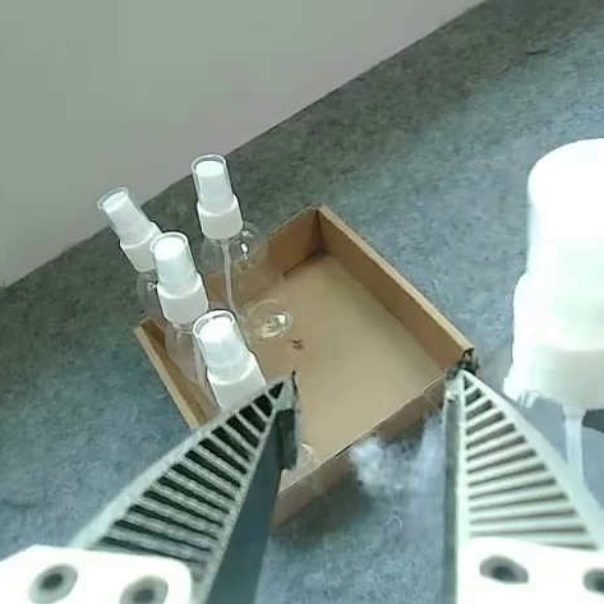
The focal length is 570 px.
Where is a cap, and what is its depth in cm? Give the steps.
Pixel: (218, 210)
Opposite edges: (199, 201), (232, 193)
Size in the image = √((232 - 199)² + (201 - 193)²) = 34 px
Real size ≈ 1.9 cm
Distance = focal length · real size / size in the image = 570 · 1.9 / 34 = 31.9 cm
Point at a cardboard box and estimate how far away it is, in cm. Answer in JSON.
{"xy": [369, 347], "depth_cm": 35.8}
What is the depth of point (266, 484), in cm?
11.6
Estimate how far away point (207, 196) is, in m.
0.317
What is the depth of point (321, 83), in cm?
56.9
